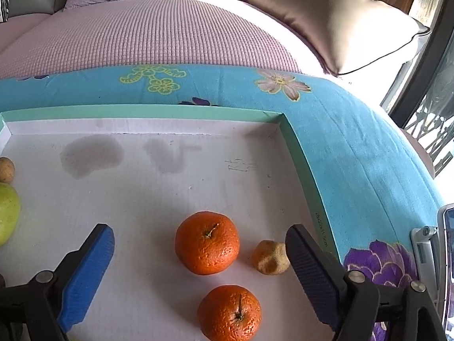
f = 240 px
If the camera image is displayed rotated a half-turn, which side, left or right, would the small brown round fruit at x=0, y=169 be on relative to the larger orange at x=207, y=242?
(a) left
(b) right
(b)
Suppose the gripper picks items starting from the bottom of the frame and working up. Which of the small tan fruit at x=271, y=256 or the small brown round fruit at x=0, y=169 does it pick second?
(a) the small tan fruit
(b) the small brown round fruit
(b)
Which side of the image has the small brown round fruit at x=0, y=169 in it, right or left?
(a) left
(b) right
(a)
